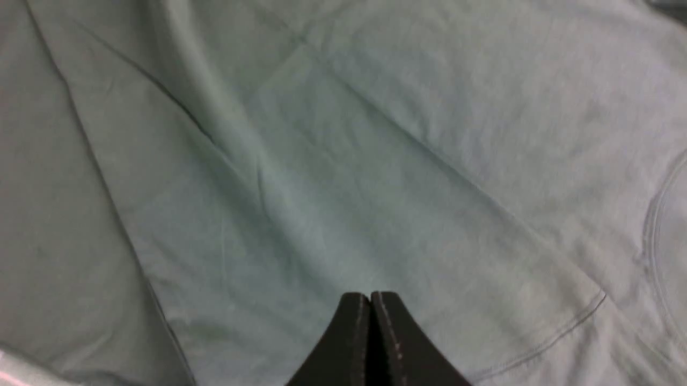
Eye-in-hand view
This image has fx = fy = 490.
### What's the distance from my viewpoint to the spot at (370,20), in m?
Somewhere near 0.338 m.

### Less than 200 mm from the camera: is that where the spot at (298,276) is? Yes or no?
No

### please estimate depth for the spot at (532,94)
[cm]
About 33.9 cm.

